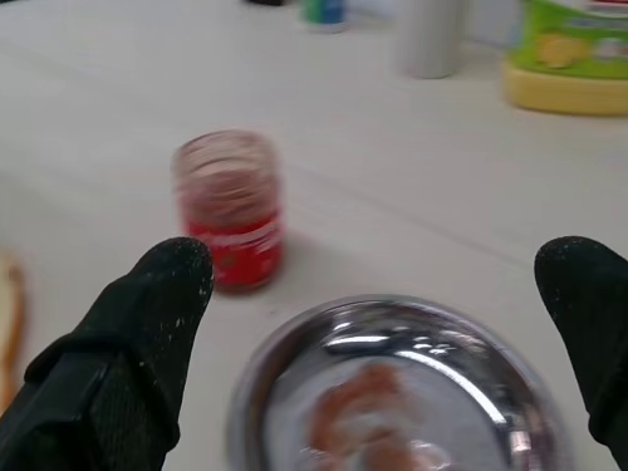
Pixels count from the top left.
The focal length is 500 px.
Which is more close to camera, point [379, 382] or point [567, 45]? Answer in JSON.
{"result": "point [379, 382]"}
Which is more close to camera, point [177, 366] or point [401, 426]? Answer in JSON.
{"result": "point [177, 366]"}
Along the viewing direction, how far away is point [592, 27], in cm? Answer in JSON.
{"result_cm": 42.8}
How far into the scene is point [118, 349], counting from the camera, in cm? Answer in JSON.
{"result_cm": 6.7}
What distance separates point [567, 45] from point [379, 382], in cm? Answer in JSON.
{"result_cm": 37.1}
